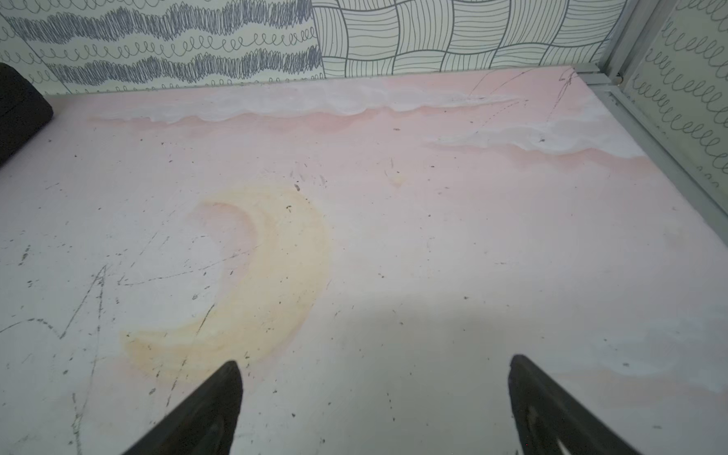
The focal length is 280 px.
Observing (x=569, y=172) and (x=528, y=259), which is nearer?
(x=528, y=259)

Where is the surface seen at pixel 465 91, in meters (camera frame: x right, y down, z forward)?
(0.119, -0.149, 0.315)

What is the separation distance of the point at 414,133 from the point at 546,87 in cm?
17.0

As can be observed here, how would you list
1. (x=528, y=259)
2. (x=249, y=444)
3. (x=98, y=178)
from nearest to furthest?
(x=249, y=444) → (x=528, y=259) → (x=98, y=178)

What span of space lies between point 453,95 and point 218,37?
31.9cm

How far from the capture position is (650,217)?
195mm

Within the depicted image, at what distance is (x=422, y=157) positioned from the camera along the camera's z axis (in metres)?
0.256

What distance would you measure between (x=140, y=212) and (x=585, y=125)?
0.422 meters

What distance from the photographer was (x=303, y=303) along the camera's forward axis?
0.606 feet

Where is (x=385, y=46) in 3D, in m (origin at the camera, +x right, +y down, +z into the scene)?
(0.030, -0.227, 0.362)

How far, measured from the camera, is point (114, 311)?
19.4cm

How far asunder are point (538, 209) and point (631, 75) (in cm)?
30.1

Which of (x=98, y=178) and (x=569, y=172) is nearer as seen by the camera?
(x=569, y=172)

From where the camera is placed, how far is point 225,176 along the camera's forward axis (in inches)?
10.45

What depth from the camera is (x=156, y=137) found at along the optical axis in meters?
0.317

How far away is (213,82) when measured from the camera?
41.5cm

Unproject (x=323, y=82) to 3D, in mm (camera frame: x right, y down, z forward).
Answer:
(-52, -177, 357)

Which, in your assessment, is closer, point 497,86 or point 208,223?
point 208,223

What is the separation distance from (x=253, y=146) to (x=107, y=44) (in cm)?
30.5

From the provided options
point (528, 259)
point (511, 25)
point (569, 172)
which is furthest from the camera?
point (511, 25)

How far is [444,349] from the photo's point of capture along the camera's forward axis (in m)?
0.160

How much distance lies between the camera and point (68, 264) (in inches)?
8.73

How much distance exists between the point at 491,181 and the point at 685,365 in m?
0.149
